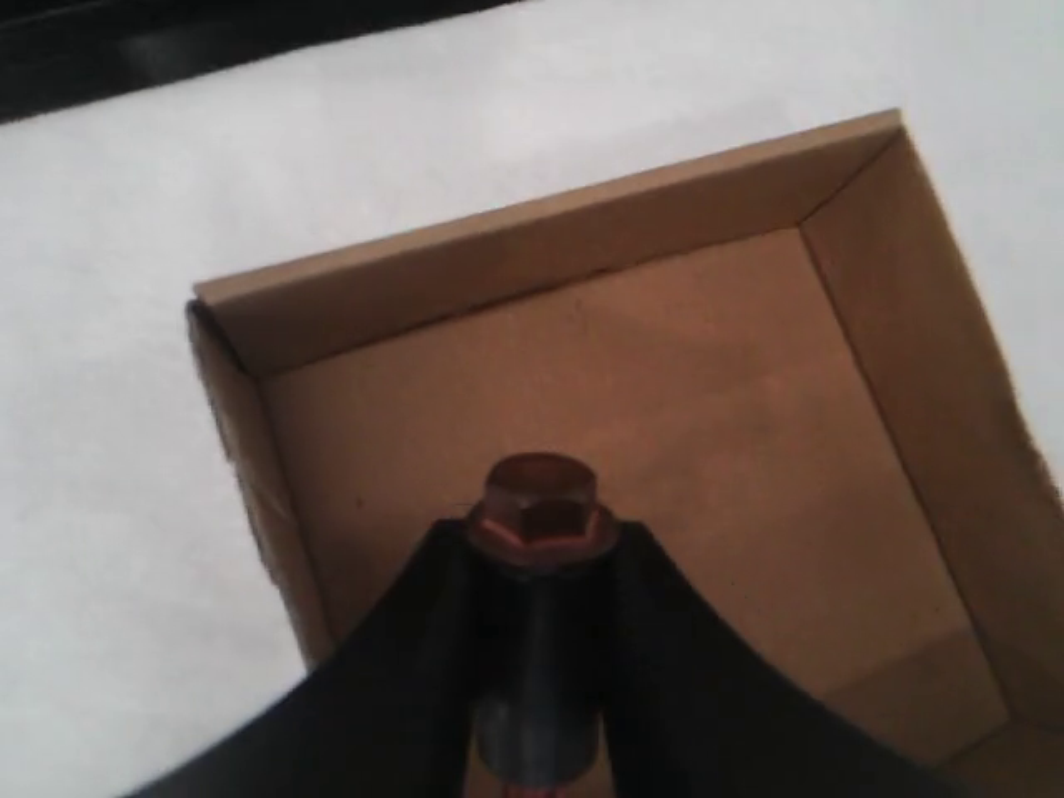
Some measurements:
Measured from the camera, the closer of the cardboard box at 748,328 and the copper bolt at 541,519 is the copper bolt.
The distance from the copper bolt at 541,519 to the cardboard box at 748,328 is 0.14 m.
